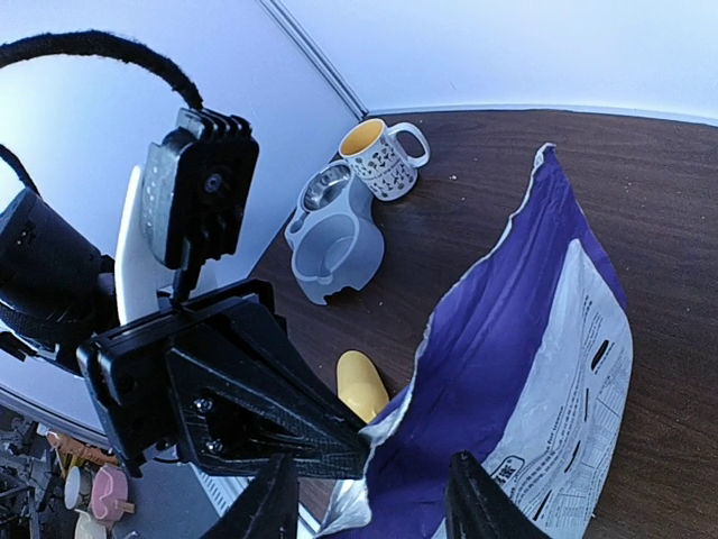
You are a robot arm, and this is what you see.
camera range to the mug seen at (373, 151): 0.56 m
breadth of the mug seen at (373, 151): 0.12 m
